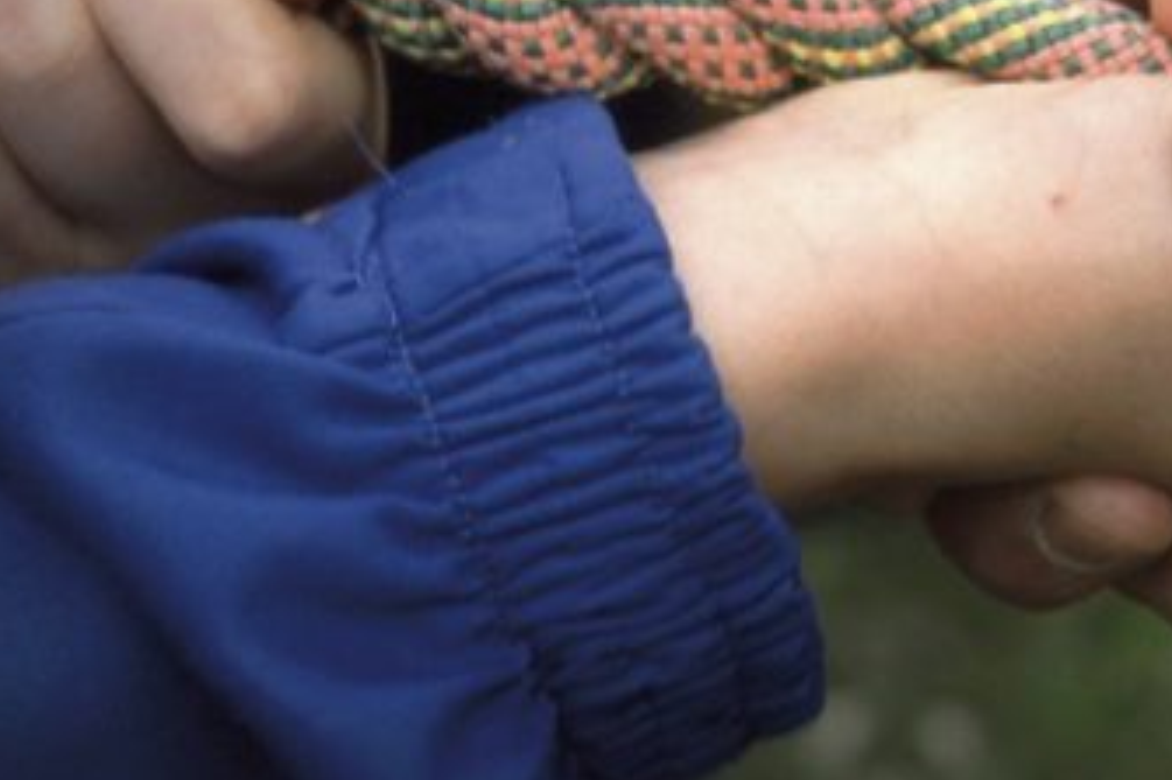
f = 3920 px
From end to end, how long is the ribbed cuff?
9.0 cm
